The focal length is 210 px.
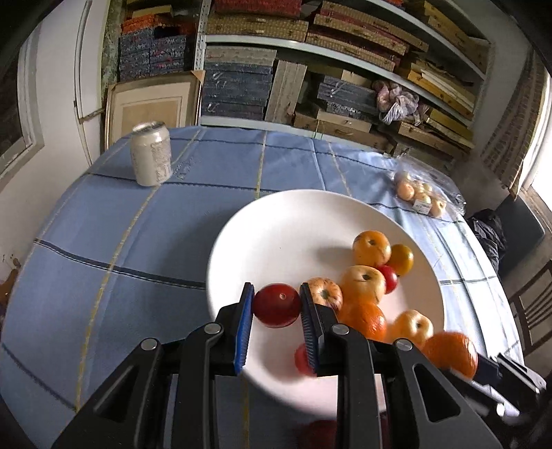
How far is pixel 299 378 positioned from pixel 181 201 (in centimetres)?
25.3

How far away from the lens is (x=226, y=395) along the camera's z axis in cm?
13.0

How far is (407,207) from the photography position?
0.368 meters

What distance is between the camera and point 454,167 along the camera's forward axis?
3.804ft

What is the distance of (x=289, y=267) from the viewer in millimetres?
219

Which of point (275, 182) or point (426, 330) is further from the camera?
point (275, 182)

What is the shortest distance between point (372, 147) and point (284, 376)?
1.388 m

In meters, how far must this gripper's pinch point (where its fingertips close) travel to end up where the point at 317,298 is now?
0.048

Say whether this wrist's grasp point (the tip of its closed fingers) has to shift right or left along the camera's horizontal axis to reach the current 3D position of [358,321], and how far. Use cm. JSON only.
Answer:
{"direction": "right", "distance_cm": 5.9}

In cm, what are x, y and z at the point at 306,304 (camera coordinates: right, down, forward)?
(1.5, 3.6, 10.6)

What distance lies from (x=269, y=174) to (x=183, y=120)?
0.953 metres

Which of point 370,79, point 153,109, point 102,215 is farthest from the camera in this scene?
point 370,79

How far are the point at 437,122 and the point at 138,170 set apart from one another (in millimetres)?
1520

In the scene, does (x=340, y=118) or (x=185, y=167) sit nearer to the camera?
(x=185, y=167)

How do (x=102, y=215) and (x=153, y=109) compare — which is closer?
(x=102, y=215)

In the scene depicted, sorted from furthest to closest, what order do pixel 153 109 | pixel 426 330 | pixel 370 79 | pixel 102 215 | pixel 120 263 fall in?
pixel 370 79 > pixel 153 109 > pixel 102 215 > pixel 120 263 > pixel 426 330

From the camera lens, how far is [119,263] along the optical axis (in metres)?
0.186

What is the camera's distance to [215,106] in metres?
1.044

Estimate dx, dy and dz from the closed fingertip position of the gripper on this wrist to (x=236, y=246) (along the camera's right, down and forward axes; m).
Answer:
(-0.039, -0.024, 0.071)

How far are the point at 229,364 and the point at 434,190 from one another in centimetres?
49.8

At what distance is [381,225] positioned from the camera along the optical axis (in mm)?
265

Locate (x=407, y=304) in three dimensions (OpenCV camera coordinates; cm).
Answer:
(15.3, 8.1, 20.6)

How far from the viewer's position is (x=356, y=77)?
0.941 meters

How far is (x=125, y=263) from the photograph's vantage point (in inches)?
7.42

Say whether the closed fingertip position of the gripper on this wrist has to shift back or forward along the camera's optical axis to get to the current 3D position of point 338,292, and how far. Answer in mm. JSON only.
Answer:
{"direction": "forward", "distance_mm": 40}

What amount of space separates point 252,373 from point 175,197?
9.75 inches

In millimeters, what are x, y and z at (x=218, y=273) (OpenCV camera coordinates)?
(-48, 31, 168)
